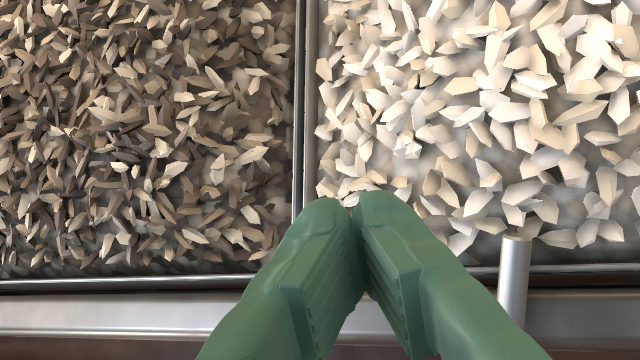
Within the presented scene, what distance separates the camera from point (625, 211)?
25.5 centimetres

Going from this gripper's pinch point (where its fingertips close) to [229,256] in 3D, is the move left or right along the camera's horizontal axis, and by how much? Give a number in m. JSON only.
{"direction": "left", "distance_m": 0.064}

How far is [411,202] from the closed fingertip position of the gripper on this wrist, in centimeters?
12.6

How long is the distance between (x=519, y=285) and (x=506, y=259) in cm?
1.3

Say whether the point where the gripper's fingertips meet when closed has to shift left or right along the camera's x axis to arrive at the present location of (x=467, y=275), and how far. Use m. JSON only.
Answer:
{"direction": "right", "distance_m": 0.021}

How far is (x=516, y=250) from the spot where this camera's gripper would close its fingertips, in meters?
0.114

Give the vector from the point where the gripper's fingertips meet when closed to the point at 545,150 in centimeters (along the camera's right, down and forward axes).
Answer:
(8.4, -3.1, 7.5)

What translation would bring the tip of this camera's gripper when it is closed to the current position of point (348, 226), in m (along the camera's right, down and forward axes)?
(-0.004, -0.005, -0.014)

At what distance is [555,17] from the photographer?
249mm

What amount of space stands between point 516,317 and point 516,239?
3.5 centimetres

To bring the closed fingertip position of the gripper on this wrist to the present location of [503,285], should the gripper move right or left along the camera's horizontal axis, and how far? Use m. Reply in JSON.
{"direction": "right", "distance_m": 0.071}

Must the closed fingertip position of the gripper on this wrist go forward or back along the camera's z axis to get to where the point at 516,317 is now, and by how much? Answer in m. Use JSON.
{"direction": "forward", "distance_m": 0.089}

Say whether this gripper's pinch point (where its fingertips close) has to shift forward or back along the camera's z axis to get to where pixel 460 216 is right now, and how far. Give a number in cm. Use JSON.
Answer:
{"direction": "forward", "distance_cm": 10.2}

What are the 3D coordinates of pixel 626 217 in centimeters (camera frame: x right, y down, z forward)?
(13.3, 1.6, 25.7)

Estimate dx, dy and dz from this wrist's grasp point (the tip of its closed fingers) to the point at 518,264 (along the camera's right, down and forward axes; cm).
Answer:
(7.6, 1.9, 8.6)

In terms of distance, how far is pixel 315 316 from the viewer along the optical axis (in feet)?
0.464

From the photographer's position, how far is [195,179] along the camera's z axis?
343mm

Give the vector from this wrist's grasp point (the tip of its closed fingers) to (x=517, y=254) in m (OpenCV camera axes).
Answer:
(0.076, 0.015, 0.085)

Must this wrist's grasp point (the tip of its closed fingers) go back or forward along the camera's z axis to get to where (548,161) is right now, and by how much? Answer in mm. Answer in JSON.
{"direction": "forward", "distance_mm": 74}
